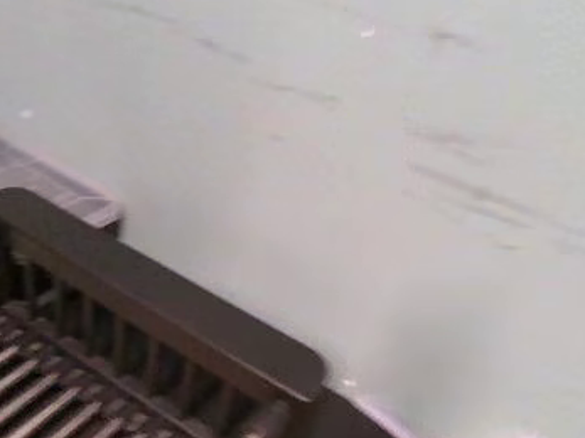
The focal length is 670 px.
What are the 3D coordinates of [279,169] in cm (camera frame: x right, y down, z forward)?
(-0.8, -2.6, 36.7)

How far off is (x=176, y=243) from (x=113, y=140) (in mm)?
79

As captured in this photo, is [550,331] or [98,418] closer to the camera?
[550,331]

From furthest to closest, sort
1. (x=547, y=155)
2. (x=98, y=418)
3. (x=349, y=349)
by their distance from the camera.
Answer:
(x=349, y=349) > (x=98, y=418) > (x=547, y=155)

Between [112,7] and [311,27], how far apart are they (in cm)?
13.4

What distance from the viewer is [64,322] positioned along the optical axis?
366mm

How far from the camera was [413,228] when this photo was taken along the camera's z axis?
0.335m

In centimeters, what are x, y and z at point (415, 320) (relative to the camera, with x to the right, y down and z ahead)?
(6.4, 5.4, 35.6)

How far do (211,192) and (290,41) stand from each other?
0.108 m

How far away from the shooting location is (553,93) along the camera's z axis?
0.279m

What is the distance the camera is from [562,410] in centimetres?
32.8

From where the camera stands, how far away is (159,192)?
1.402ft

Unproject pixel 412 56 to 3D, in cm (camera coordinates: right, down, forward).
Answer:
(5.1, -7.0, 30.4)

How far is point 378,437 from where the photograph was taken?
38.1 centimetres

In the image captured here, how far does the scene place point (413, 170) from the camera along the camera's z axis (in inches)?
12.75

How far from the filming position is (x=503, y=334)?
330mm

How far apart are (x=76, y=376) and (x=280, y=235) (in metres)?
0.141

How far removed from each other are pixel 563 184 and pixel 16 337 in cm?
29.7

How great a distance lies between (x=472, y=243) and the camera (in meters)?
0.321

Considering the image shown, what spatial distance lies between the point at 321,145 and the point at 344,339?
116 millimetres

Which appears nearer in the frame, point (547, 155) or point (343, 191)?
point (547, 155)

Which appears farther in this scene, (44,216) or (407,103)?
(44,216)

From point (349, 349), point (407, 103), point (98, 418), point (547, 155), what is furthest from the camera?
point (349, 349)
